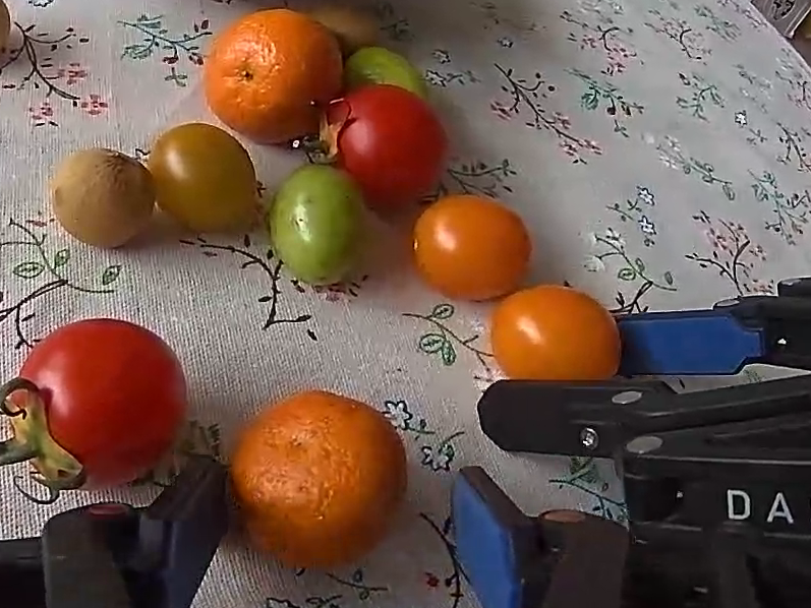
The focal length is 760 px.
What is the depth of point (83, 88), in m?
0.230
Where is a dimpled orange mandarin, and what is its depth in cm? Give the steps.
Position in the image: (316, 479)
Edges: (231, 451), (399, 507)
Span in pixels = sqrt((399 - 231)^2 + (507 - 451)^2) = 177 px
True span: about 3.6 cm
Depth = focal length * true span / span in pixels = 760 * 3.6 / 177 = 15.5 cm
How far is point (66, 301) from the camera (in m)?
0.181
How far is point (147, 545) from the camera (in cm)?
10.5
